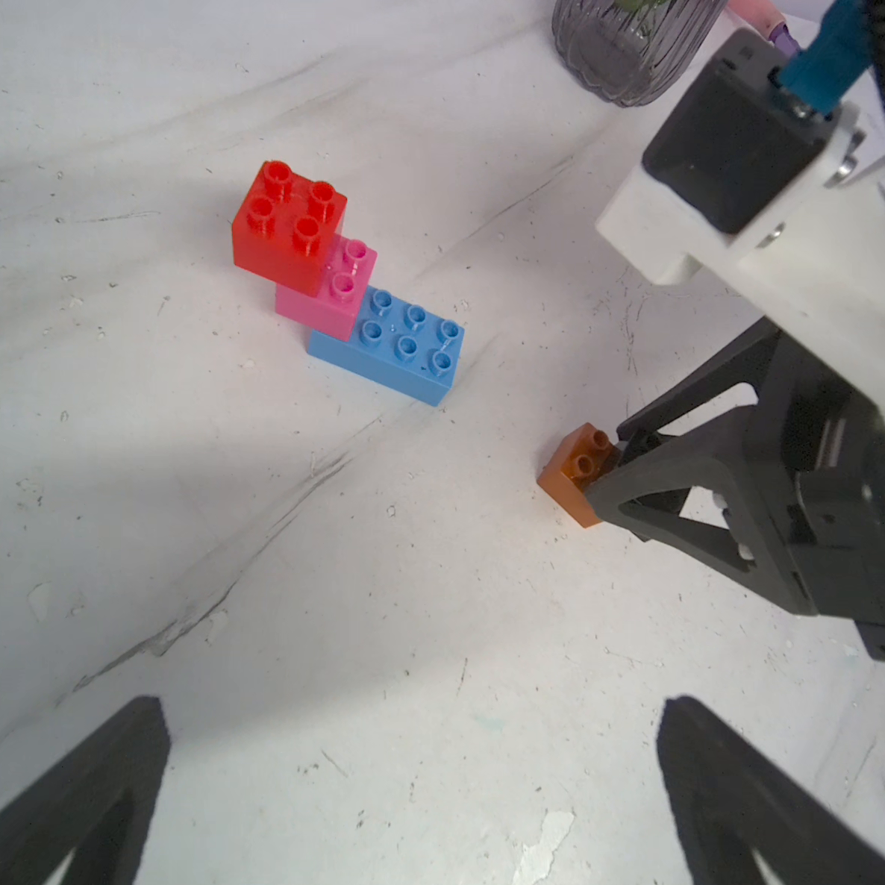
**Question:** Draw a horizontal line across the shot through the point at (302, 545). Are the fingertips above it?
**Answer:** no

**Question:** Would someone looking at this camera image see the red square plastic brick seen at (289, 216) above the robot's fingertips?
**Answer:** yes

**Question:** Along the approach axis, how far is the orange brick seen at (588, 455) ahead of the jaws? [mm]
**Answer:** 138 millimetres

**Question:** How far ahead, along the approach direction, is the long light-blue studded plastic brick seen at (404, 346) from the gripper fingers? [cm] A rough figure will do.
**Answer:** 15 centimetres

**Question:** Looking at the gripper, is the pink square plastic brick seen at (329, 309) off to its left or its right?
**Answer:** left

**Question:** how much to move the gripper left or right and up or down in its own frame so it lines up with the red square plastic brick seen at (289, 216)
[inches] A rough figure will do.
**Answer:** left by 2 inches, up by 3 inches

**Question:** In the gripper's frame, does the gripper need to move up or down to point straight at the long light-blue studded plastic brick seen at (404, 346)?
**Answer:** up

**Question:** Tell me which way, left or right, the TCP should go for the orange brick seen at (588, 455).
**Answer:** right

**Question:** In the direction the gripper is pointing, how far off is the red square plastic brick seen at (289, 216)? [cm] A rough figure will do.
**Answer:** 13 centimetres

